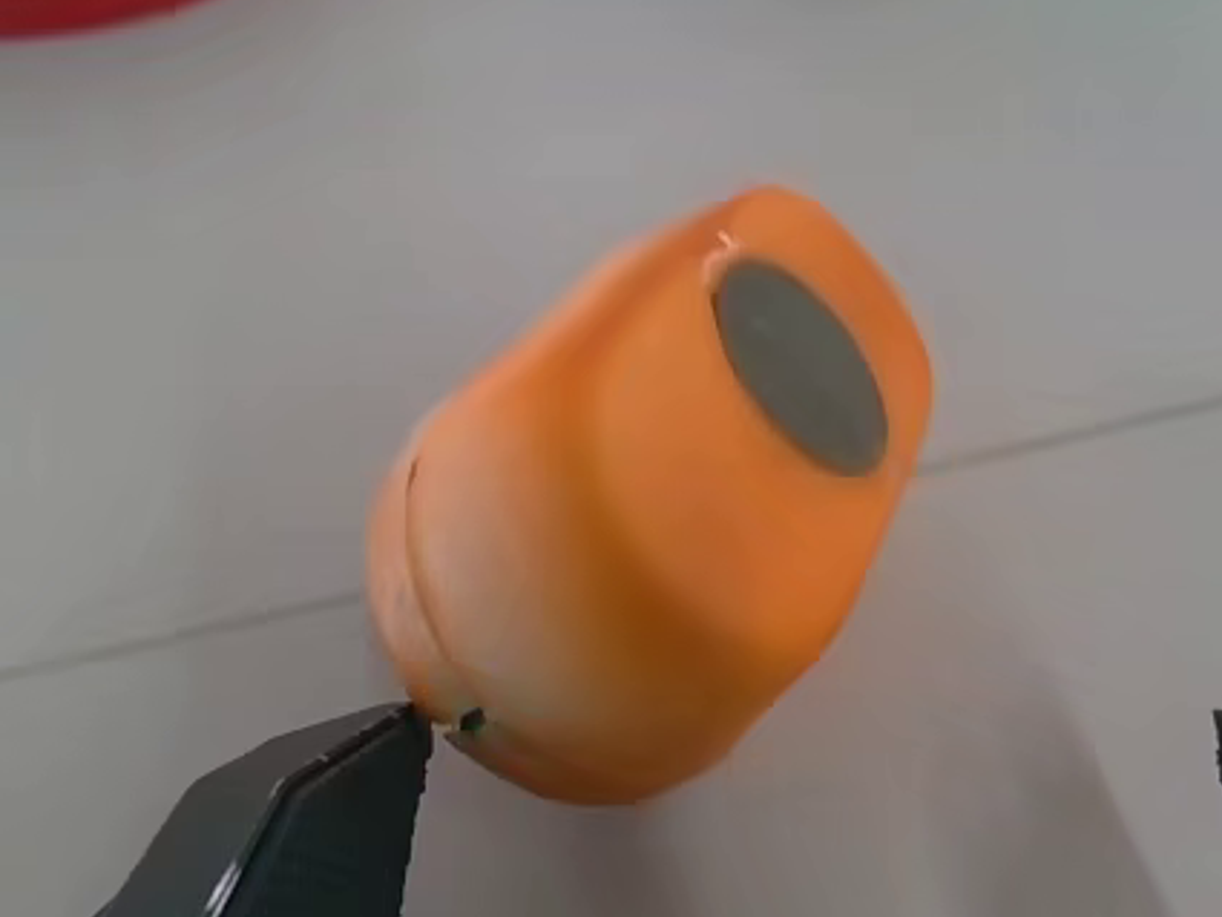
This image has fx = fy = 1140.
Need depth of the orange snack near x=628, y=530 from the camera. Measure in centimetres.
Roughly 8.7 cm.

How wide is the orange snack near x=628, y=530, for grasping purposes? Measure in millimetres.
Something like 38 mm.

